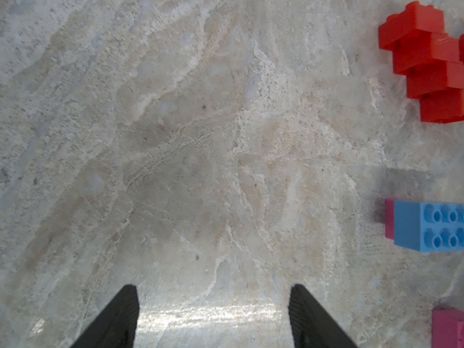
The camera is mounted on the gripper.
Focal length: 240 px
Which way should the end effector shift to line up with the longer blue studded brick, left or right? Format: JSON
Answer: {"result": "right"}
Determine if the end effector, advanced 10 cm along its pointing direction, would still be short of the longer blue studded brick. Format: JSON
Answer: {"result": false}
